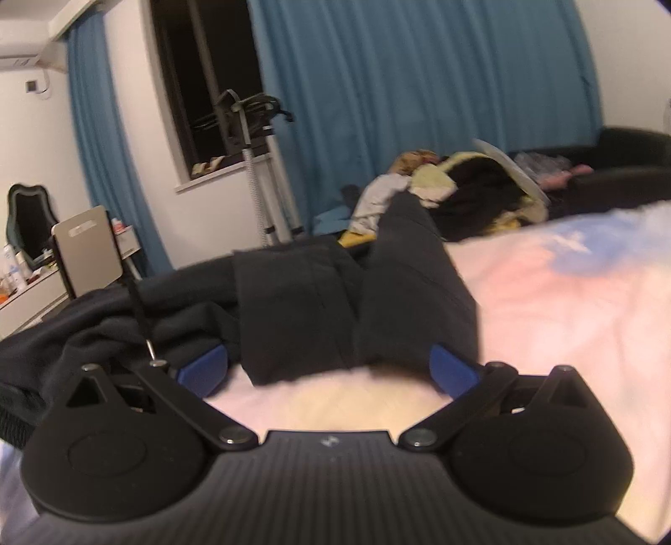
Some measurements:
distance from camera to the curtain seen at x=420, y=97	1.20 m
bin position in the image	not found
